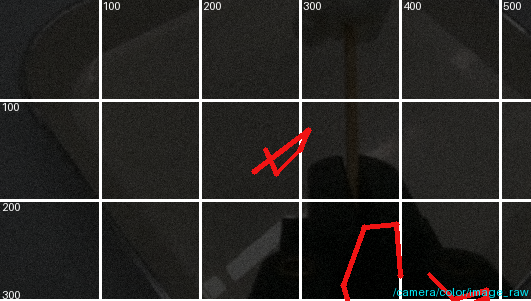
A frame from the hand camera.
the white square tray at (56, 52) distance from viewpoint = 14.6 cm
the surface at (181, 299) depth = 11.6 cm
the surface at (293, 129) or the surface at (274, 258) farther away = The surface at (293, 129)
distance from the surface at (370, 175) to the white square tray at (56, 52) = 10.7 cm
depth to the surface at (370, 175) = 9.3 cm
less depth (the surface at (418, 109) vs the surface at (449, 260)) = The surface at (449, 260)
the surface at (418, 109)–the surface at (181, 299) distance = 10.1 cm
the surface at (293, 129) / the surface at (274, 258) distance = 8.2 cm
